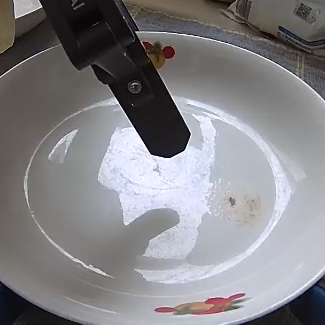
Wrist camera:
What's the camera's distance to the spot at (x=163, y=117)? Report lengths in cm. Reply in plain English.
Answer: Depth: 14.0 cm.
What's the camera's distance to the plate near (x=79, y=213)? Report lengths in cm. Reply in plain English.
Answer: Depth: 15.7 cm.
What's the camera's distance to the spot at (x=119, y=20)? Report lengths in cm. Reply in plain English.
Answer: Depth: 10.3 cm.
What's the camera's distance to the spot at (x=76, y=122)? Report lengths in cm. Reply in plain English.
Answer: Depth: 19.0 cm.
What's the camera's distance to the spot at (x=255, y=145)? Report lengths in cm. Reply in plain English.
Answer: Depth: 18.4 cm.
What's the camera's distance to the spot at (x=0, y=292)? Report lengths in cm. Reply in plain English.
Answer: Depth: 10.7 cm.
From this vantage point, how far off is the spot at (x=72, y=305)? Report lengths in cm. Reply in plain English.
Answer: The depth is 10.7 cm.
